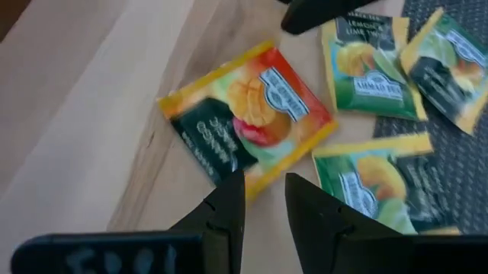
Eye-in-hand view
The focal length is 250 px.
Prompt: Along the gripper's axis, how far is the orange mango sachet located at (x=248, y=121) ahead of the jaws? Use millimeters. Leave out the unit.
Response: 28

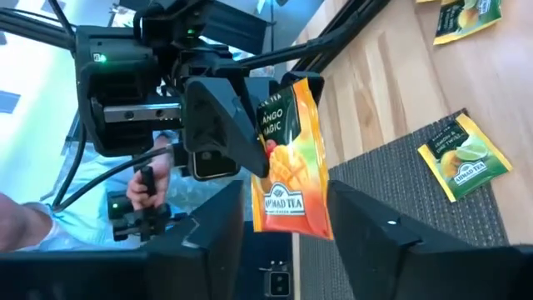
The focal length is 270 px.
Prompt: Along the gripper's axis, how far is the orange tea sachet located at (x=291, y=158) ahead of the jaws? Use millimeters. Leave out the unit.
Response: 36

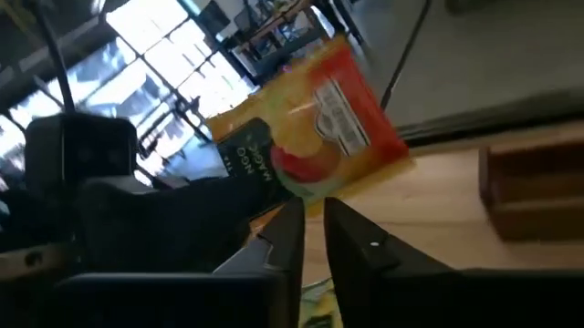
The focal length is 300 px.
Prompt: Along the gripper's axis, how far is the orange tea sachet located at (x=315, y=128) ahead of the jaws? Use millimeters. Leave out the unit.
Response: 24

